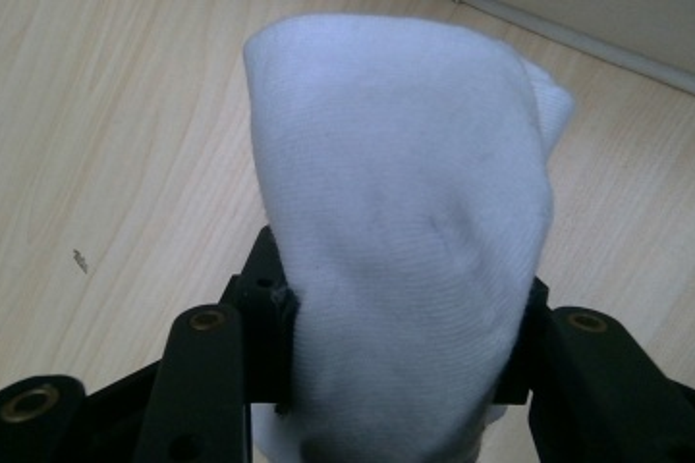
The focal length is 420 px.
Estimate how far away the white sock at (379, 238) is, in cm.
7.9
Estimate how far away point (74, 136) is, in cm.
24.9
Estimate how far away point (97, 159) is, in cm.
24.5
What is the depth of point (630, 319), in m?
0.18
